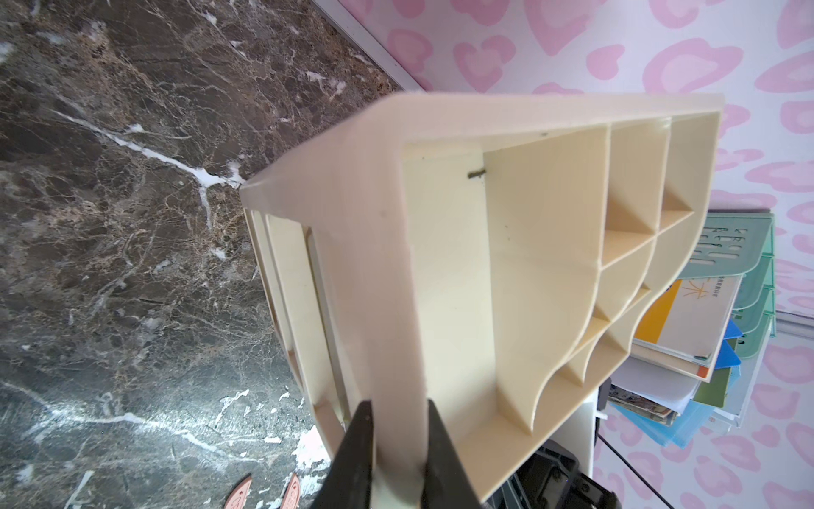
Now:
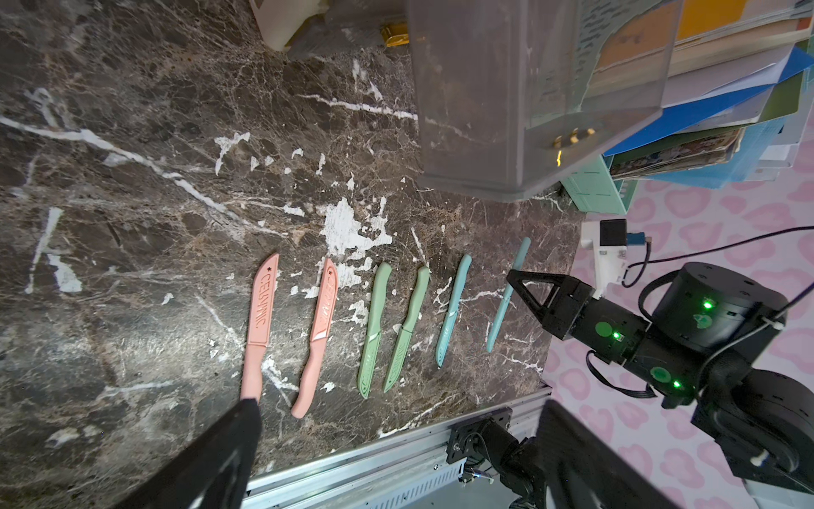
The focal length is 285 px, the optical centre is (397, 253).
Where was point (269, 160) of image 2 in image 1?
[259, 406]
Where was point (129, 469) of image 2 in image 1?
out of view
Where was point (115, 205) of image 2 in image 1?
[133, 459]
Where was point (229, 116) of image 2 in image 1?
[235, 381]
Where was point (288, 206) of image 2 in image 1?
[268, 437]
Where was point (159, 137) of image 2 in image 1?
[179, 406]
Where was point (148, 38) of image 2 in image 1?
[190, 343]
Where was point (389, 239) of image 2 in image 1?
hidden
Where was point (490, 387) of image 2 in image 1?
out of view
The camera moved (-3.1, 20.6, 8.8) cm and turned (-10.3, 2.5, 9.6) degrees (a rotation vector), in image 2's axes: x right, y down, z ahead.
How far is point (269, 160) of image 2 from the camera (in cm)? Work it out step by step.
Same point in image 1: (259, 406)
Lens distortion: small, but non-square pixels can throw off triangulation
Estimated depth: about 25.6 cm
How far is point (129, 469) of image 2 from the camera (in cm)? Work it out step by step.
Same point in image 1: out of view, so can't triangulate
Estimated depth: about 23.9 cm
